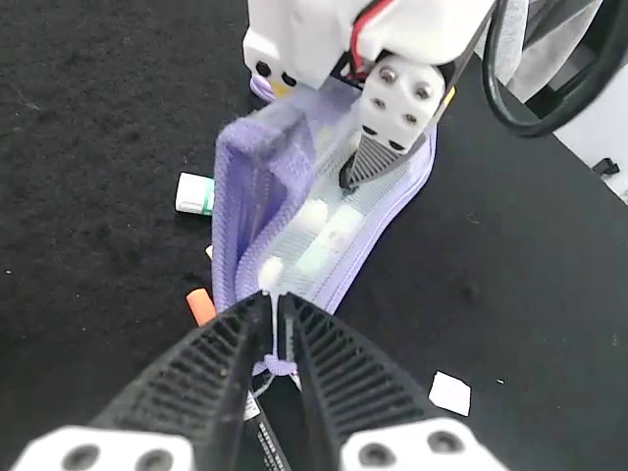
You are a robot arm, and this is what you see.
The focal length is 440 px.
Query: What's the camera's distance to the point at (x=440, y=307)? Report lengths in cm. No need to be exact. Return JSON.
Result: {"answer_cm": 27}
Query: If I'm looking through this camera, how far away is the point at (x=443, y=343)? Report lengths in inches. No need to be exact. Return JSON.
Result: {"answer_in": 10}
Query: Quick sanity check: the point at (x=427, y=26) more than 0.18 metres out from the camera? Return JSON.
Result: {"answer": false}
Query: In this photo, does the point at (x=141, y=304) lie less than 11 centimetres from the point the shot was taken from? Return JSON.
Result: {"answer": false}
